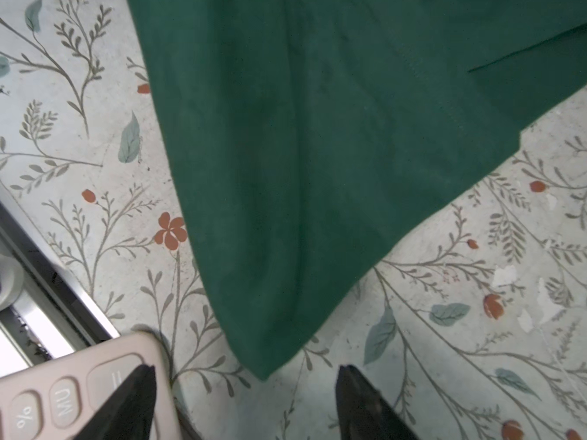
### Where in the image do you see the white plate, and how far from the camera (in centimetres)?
I don't see any white plate in this image.

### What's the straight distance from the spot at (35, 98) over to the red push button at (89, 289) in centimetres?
The camera can't see the red push button from here.

